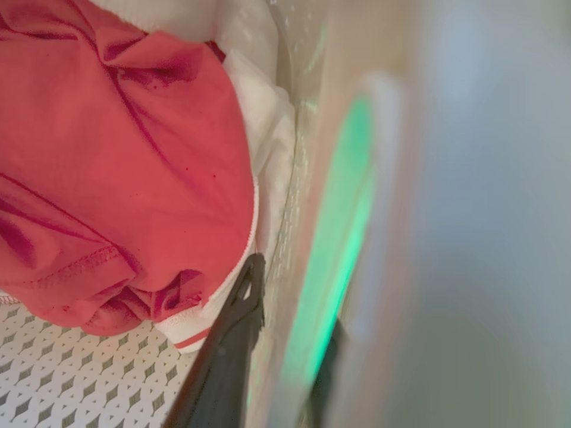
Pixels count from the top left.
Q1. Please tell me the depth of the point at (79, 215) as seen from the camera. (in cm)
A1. about 13.4 centimeters

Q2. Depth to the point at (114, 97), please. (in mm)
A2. about 127 millimeters

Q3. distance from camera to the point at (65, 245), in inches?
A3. about 5.0 inches

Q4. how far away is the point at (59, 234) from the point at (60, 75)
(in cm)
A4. about 6.9 centimeters

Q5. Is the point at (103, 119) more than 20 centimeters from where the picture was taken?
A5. nope

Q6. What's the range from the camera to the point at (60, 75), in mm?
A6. about 117 millimeters

